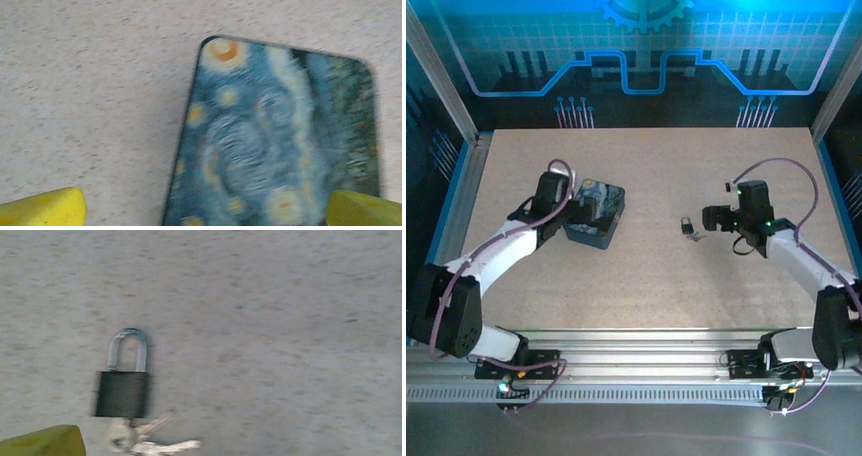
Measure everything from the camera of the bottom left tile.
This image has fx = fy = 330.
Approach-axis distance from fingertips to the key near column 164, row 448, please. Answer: 3.0 in more.
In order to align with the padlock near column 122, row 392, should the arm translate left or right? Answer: Going by the photo, left.
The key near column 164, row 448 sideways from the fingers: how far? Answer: 1.9 in left or so.
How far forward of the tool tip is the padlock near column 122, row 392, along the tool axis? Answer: Looks like 3.7 in.
